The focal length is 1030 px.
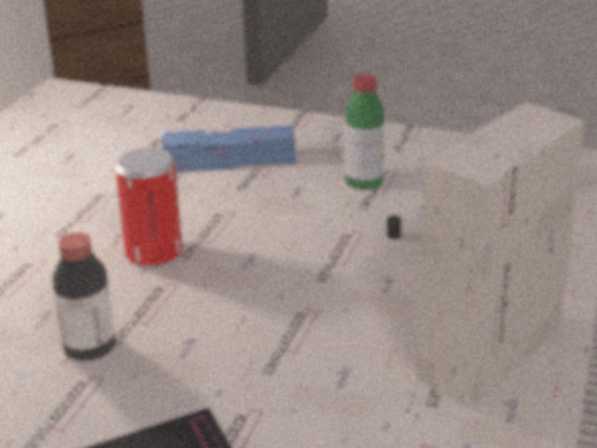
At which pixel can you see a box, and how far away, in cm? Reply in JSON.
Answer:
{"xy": [231, 148], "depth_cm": 136.1}

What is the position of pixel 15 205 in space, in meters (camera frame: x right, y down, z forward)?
(-0.350, -0.024, 1.313)

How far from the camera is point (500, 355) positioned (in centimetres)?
97.1

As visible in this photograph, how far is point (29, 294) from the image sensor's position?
3.762ft

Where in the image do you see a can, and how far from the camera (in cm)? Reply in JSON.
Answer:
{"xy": [148, 207], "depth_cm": 113.9}

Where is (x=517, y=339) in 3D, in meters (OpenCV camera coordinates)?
(0.210, 0.110, 0.987)

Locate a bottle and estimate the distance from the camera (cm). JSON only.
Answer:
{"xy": [81, 301], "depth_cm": 100.9}

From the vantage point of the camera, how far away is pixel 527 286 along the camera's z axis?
964 millimetres

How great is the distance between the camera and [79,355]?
1.043 metres

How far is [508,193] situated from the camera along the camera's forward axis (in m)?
0.874

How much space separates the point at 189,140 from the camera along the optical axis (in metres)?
1.366

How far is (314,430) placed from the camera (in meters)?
0.949

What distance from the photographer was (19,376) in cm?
103.1
